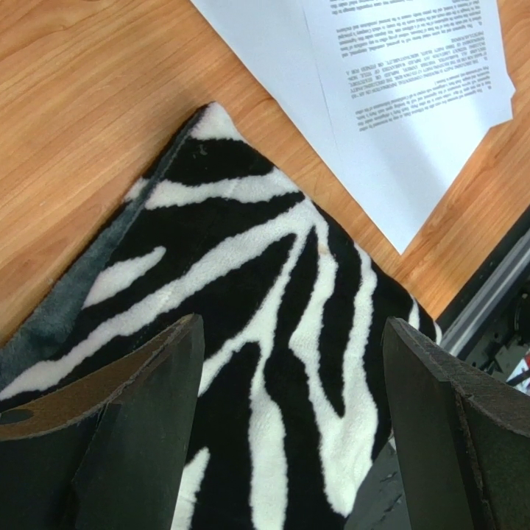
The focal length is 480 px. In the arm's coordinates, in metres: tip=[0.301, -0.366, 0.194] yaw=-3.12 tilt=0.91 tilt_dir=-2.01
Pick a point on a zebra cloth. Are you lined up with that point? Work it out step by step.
Zebra cloth: pixel (260, 276)
Where the gripper would land if lowered straight down: (169, 282)
Error right in the picture ≈ 0.052 m
Error up in the picture ≈ 0.002 m
Picture right, in the arm's axes = (cos(yaw), sin(yaw)) = (cos(-3.12), sin(-3.12)) = (-1.000, -0.022)
Picture up, in the arm's axes = (-sin(yaw), cos(yaw)) = (0.022, -1.000)
Move = error right · picture right + error up · picture up = 0.052 · (-1.000, -0.022) + 0.002 · (0.022, -1.000) = (-0.052, -0.003) m
Goal = tip + move = (0.301, -0.366) + (-0.052, -0.003) = (0.249, -0.369) m
Length of the move = √((-0.052)² + (-0.003)²) = 0.052 m
Lined up (within 0.02 m)? 0.052 ≥ 0.02, so no
